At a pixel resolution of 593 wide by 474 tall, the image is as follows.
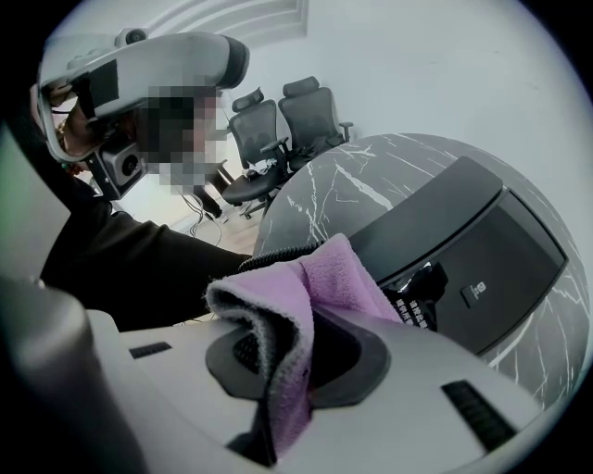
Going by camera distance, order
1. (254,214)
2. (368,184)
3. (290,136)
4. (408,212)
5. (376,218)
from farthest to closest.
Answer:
(254,214)
(290,136)
(368,184)
(376,218)
(408,212)

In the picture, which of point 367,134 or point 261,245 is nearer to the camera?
point 261,245

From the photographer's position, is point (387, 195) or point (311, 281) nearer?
point (311, 281)

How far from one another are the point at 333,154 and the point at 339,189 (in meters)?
0.186

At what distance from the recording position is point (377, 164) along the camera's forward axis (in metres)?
0.268

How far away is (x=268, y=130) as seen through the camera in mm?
1033

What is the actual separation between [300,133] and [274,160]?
15.66 inches

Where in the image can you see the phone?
(482, 242)

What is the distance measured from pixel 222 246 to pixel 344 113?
5.862 ft

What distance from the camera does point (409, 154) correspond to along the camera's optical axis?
0.879 ft

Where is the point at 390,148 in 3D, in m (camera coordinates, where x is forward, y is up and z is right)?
(0.307, 0.235, 0.247)

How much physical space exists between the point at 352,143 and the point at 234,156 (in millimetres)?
1630

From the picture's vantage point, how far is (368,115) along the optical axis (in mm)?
778

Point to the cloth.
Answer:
(306, 288)

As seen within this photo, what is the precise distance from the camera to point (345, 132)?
101.5 centimetres

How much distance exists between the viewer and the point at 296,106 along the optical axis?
1.047m

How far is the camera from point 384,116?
0.664 m

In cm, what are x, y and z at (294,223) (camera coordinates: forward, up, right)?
(21.9, 1.8, -0.9)

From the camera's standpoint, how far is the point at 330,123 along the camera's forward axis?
1.115 m
